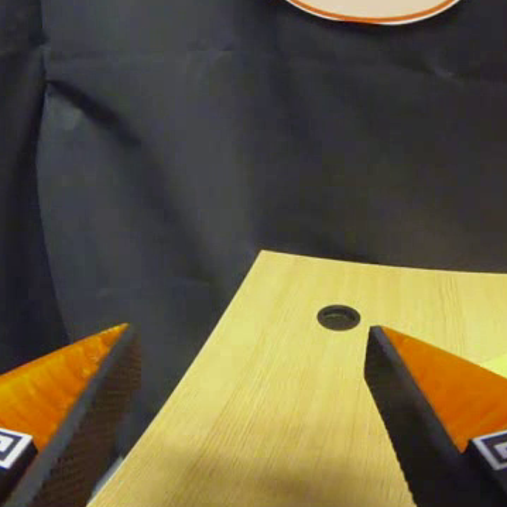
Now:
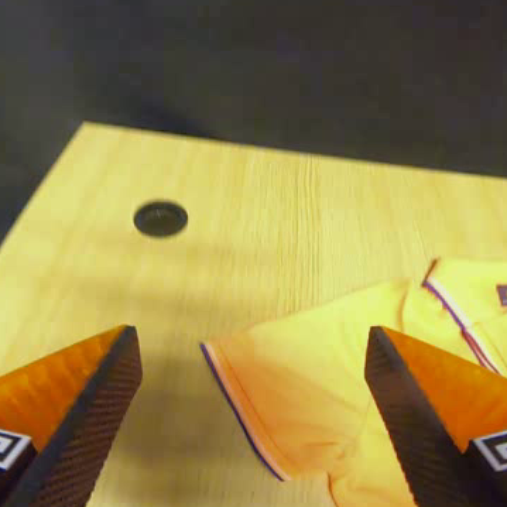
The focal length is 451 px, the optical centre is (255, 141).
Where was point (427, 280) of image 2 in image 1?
out of view
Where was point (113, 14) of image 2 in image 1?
[303, 160]
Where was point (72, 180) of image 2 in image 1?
[260, 292]
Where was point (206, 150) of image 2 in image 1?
[367, 268]
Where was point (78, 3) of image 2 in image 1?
[275, 150]
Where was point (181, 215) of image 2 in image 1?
[353, 315]
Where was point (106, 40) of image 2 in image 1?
[296, 179]
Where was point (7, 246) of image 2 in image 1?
[210, 338]
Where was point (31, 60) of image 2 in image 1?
[232, 192]
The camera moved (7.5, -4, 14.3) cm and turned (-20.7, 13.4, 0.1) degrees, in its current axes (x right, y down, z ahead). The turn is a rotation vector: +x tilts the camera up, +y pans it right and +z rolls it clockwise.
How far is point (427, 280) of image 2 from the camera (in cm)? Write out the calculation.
Same point in image 1: out of view, so can't triangulate
Depth by eye ≈ 38.8 cm
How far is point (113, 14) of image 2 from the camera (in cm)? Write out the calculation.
Same point in image 1: (303, 160)
Lens distortion: too large to triangulate
Depth by eye ≈ 44.9 cm
